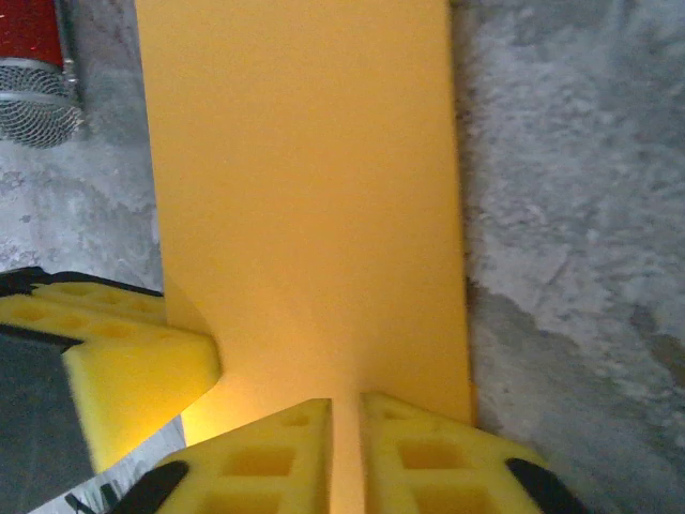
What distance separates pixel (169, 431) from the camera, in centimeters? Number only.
24.3

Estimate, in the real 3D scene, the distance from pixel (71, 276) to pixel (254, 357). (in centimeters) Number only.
8.3

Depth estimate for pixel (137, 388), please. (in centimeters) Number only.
11.2

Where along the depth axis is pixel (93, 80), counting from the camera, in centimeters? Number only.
23.6

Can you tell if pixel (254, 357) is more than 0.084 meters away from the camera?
yes

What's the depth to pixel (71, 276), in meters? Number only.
0.151

